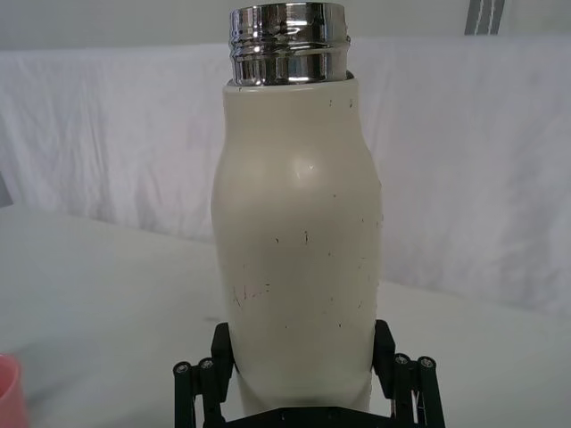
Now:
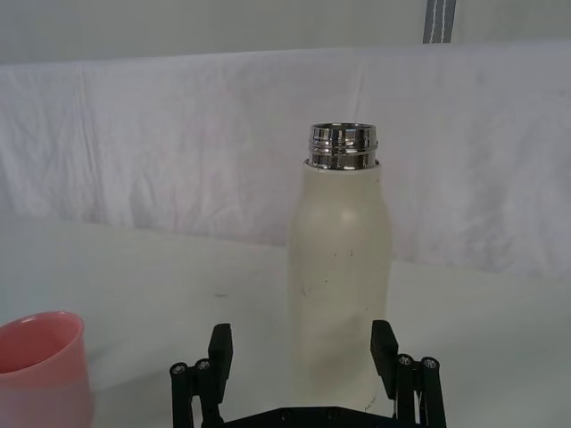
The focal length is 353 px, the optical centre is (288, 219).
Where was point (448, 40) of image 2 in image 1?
[496, 29]
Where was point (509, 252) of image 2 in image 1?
[554, 286]
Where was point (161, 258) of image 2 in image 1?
[157, 266]
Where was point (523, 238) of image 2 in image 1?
out of view
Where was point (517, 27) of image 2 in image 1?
out of view
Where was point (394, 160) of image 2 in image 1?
[421, 170]
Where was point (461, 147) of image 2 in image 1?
[503, 160]
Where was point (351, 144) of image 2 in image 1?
moved
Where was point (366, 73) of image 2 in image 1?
[393, 68]
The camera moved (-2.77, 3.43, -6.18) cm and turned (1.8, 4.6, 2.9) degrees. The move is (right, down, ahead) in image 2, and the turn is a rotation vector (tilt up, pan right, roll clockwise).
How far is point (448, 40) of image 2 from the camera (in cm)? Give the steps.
Match in image 1: (496, 29)
Lens distortion: small
Without the rotation = (496, 29) rotated by (-1.8, -4.6, -2.9) degrees = (448, 41)
Disparity in y = 41 − 40 = 1 px, too small to triangulate
Depth by eye ≈ 67.3 cm
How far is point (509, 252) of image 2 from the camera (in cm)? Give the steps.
Match in image 1: (554, 286)
Lens distortion: small
Without the rotation = (554, 286) rotated by (-1.8, -4.6, -2.9) degrees = (516, 281)
Disparity in y = 281 − 252 = 29 px
Pixels from centre = 281 − 219 = 62 px
Depth = (focal length × move down − pixels from centre × move ahead) ÷ disparity = (353 × 3.43 − 62 × (-6.18)) ÷ 29 = (1210.79 − (-383.16)) ÷ 29 = 1593.95 ÷ 29 = 55.0 cm
